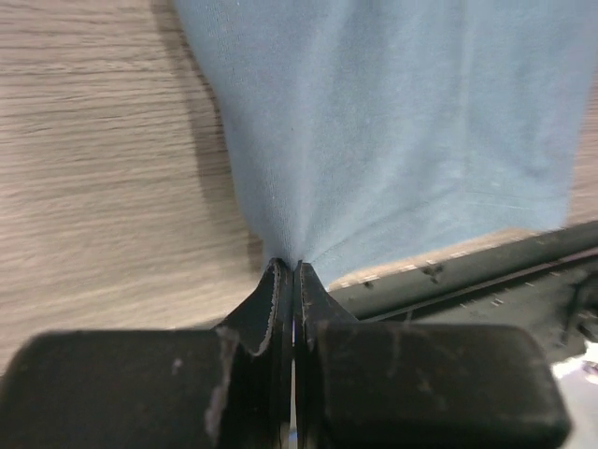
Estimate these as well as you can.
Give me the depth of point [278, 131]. About 153 millimetres from the camera.
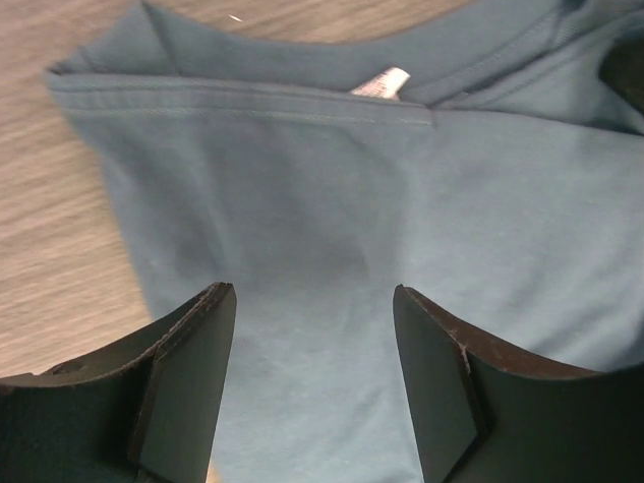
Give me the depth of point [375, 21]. About 148 millimetres from the camera.
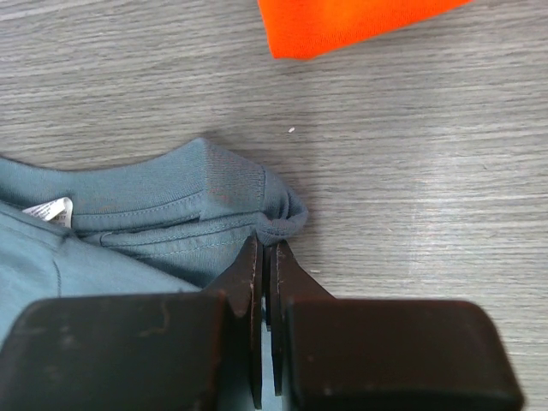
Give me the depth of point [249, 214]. About 143 millimetres from the camera.
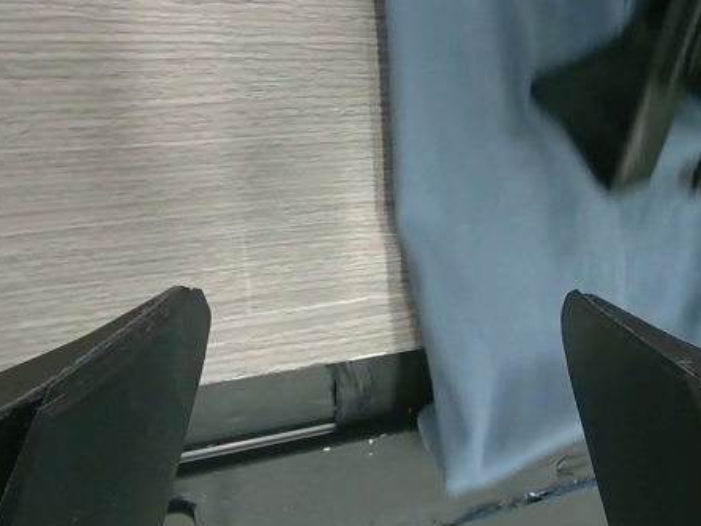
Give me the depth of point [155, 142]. About 249 millimetres from the camera.
